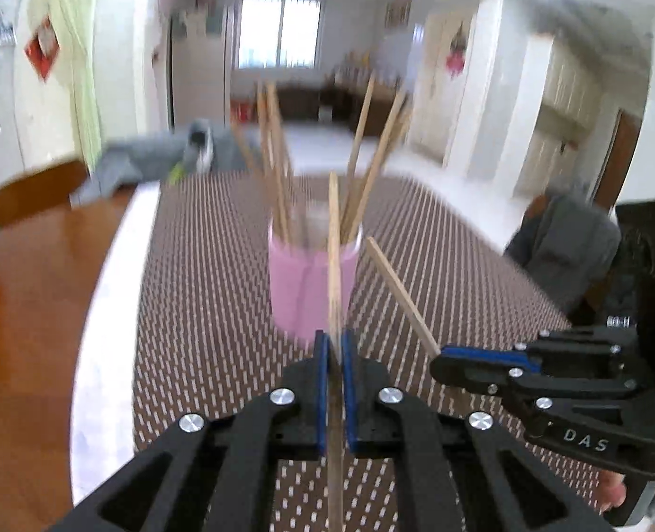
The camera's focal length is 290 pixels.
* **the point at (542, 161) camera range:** 261cm.
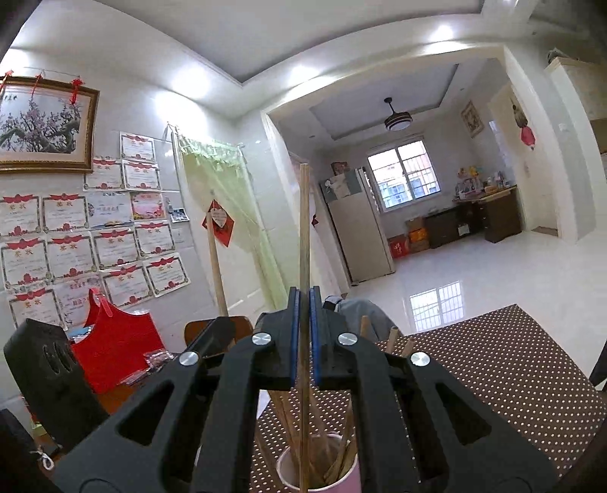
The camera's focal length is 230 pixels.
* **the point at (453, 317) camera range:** 154cm.
